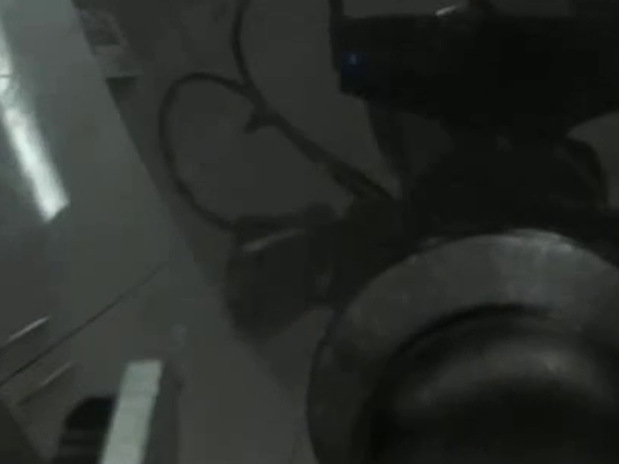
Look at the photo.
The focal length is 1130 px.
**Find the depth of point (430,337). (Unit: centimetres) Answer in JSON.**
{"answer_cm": 16}

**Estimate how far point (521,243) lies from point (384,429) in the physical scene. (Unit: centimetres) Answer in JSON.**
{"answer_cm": 3}

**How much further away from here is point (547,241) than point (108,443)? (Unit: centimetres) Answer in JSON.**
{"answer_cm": 4}

